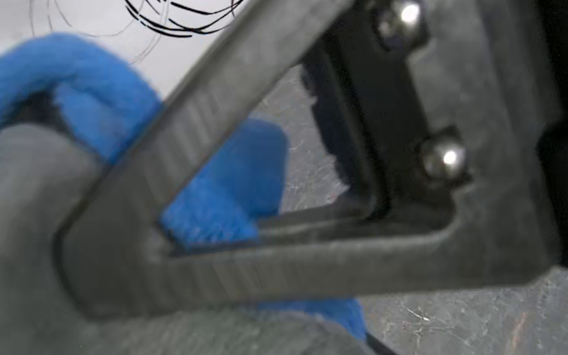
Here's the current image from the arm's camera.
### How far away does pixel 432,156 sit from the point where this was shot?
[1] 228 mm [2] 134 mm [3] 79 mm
3

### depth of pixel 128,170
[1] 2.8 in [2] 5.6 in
1

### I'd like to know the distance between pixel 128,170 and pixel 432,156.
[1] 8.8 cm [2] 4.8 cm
2

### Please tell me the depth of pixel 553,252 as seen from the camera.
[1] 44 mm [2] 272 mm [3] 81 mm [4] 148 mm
3

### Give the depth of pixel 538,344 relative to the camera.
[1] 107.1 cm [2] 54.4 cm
2

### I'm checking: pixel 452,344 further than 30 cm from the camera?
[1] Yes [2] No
1

